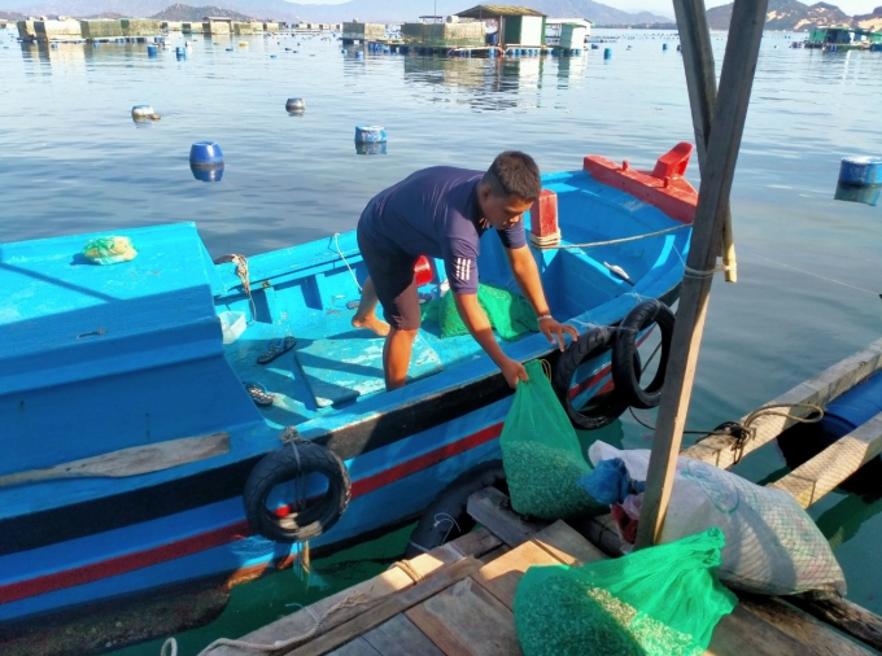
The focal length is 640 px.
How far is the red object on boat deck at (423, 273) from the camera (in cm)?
608.6
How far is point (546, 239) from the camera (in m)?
5.570
